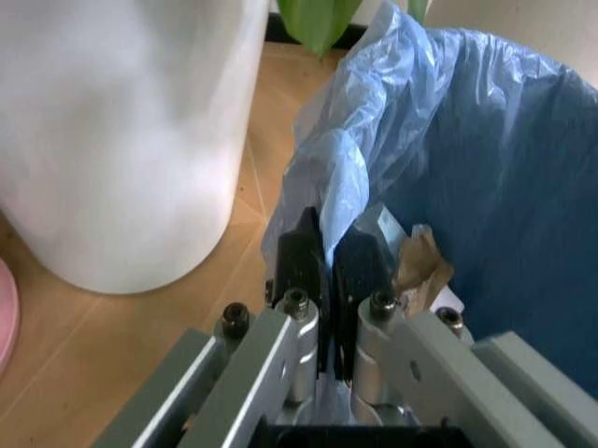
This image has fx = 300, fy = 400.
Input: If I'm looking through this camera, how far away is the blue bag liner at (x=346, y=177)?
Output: It's about 11.2 cm away.
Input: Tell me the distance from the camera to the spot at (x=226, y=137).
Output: It's 37.7 cm away.
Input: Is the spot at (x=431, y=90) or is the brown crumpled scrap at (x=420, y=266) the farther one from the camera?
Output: Probably the brown crumpled scrap at (x=420, y=266).
